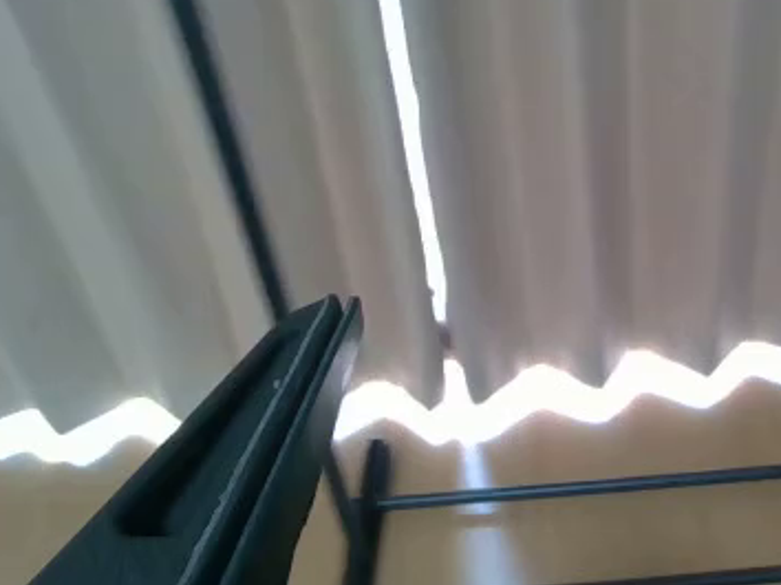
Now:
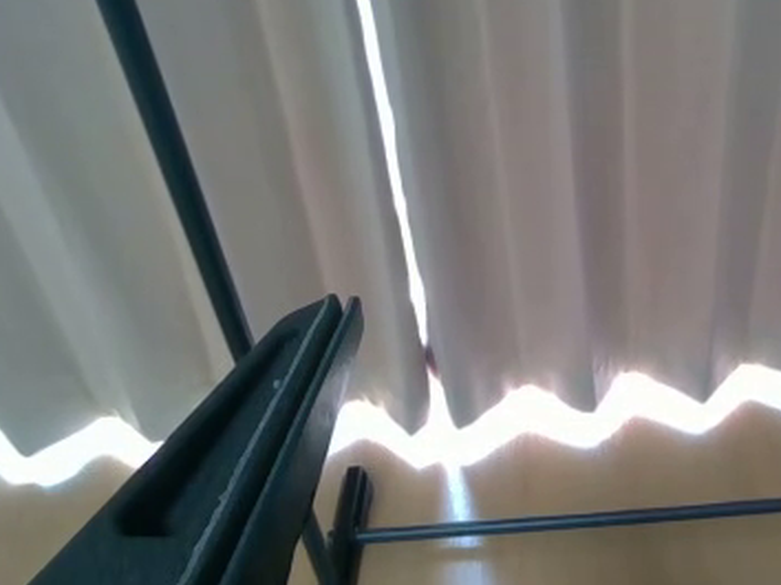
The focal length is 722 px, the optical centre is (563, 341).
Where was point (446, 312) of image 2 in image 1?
[463, 296]
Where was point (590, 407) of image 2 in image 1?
[600, 382]
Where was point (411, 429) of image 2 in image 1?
[429, 404]
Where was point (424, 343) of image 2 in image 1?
[442, 325]
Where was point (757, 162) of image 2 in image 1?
[757, 144]
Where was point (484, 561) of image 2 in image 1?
[501, 525]
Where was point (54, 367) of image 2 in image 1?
[87, 349]
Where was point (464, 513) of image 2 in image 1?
[481, 480]
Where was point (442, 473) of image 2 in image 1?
[459, 446]
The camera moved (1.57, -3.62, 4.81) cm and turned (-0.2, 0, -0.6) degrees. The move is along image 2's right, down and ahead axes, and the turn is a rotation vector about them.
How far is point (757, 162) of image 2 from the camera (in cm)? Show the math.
In image 1: (757, 144)
Lens distortion: small
With the camera's turn undone = (757, 144) rotated by (0.2, 0, 0.6) degrees = (759, 143)
Disparity in y = 143 - 162 = -19 px
Pixels from centre = 143 - 341 = -198 px
Depth = (focal length · move down - pixels from centre · move ahead) / disparity = (722 · (-3.62) - (-198) · 4.81) / (-19) = (-2613.64 - (-952.38)) / (-19) = -1661.26 / (-19) = 87.4 cm
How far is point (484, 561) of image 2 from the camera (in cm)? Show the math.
In image 1: (501, 525)
Lens distortion: small
With the camera's turn undone = (501, 525) rotated by (0.2, 0, 0.6) degrees = (499, 522)
Disparity in y = 522 - 561 = -39 px
Pixels from centre = 522 - 341 = 181 px
Depth = (focal length · move down - pixels from centre · move ahead) / disparity = (722 · (-3.62) - 181 · 4.81) / (-39) = (-2613.64 - 870.61) / (-39) = -3484.25 / (-39) = 89.3 cm
